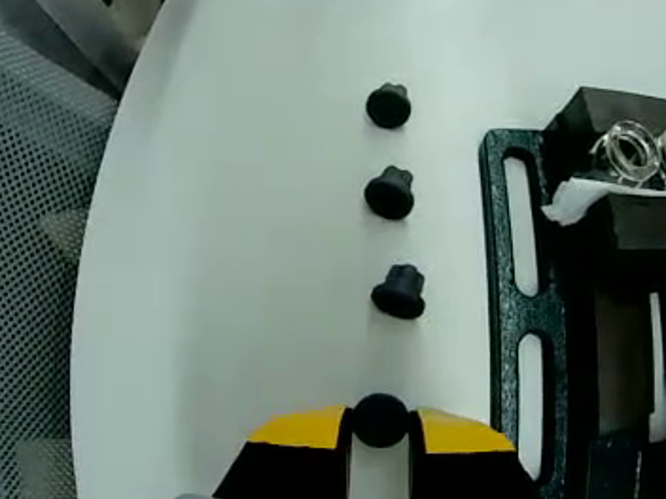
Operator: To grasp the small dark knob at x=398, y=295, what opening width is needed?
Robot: roughly 0.016 m
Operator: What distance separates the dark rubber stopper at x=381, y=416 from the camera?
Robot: roughly 0.120 m
